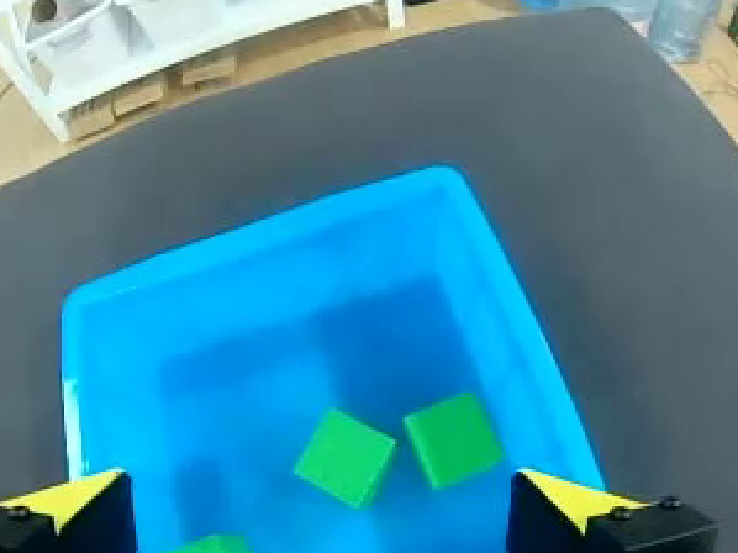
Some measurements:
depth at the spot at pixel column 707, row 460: 19.7 cm
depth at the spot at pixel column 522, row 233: 26.3 cm
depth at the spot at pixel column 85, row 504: 8.1 cm
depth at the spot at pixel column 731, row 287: 23.5 cm
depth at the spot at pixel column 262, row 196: 29.4 cm
